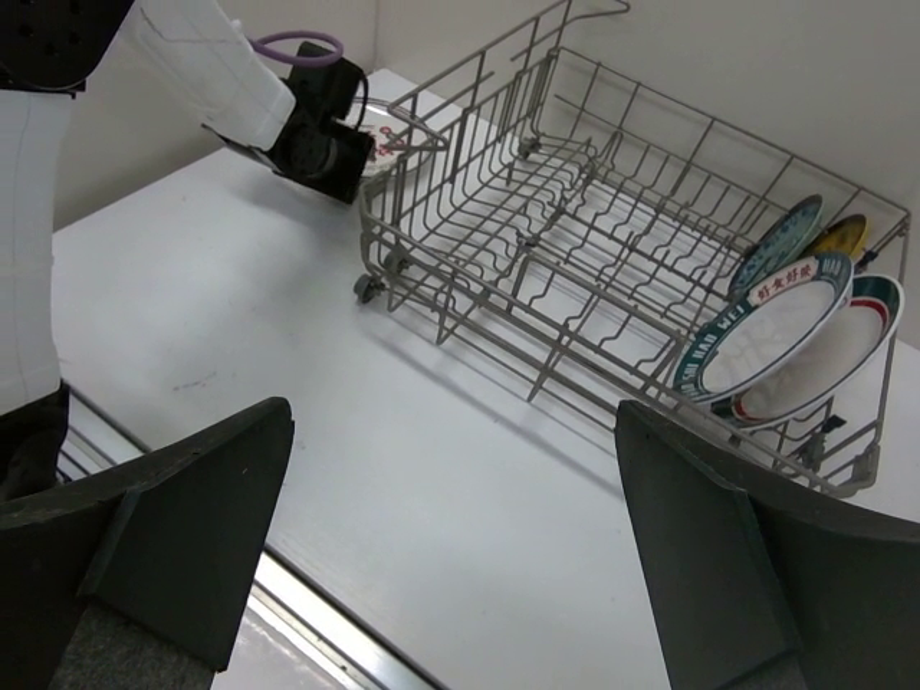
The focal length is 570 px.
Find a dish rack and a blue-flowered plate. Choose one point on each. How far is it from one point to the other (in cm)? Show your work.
Dish rack: at (569, 222), depth ≈ 76.8 cm
Blue-flowered plate: at (787, 229), depth ≈ 69.9 cm
Gap in the image plane ≈ 26.1 cm
Depth gap = 76.8 - 69.9 = 6.9 cm
Distance = √(gap in the image plane² + depth gap²) = √(26.1² + 6.9²) = 27.0 cm
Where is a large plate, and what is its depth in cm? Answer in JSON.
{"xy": [752, 338], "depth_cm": 57.8}
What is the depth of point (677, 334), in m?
0.63
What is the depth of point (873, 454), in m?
0.43
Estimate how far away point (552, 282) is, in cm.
70.2
